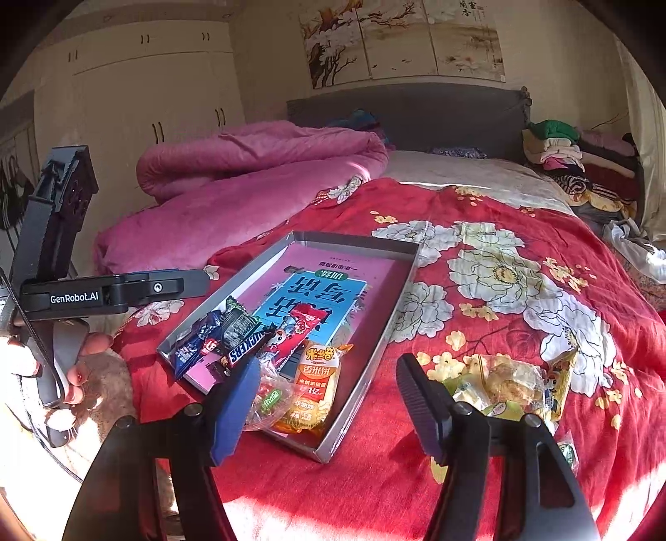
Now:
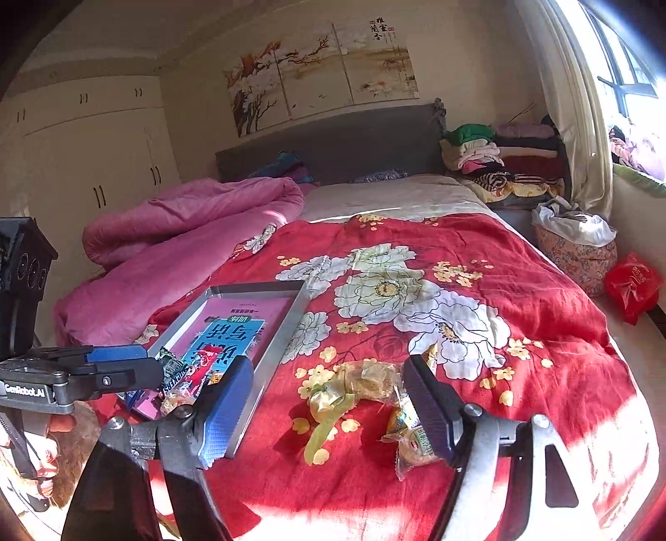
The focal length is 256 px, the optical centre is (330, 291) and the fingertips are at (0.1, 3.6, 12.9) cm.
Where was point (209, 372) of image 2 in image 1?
[304, 341]
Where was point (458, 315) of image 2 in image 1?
[579, 323]
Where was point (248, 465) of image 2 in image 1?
[353, 477]
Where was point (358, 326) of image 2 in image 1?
[486, 312]
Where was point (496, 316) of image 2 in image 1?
[607, 333]
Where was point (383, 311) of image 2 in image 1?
[508, 299]
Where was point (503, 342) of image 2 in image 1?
[609, 362]
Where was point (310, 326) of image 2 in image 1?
[426, 300]
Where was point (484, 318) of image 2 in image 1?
[598, 332]
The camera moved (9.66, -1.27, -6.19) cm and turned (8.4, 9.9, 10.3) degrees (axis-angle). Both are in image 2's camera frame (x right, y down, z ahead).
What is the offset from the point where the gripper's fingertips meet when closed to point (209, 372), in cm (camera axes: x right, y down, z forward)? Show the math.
In image 1: (304, 341)
Lens distortion: too large to triangulate
Depth: about 27.9 cm
Right of the camera: about -14.8 cm
Down from the camera: about 10.0 cm
From the fingertips = (right, down, depth) - fingertips = (-14.8, 10.0, 27.9) - (0.1, 3.6, 12.9) = (-14.9, 6.4, 15.0) cm
Between the fingers? no
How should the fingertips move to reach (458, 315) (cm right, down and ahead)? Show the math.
In image 1: (579, 323)
Lens distortion: too large to triangulate
Depth: about 29.1 cm
Right of the camera: about 16.0 cm
Down from the camera: about 3.0 cm
From the fingertips = (right, down, depth) - fingertips = (16.0, 3.0, 29.1) - (0.1, 3.6, 12.9) = (15.9, -0.6, 16.2) cm
Between the fingers? no
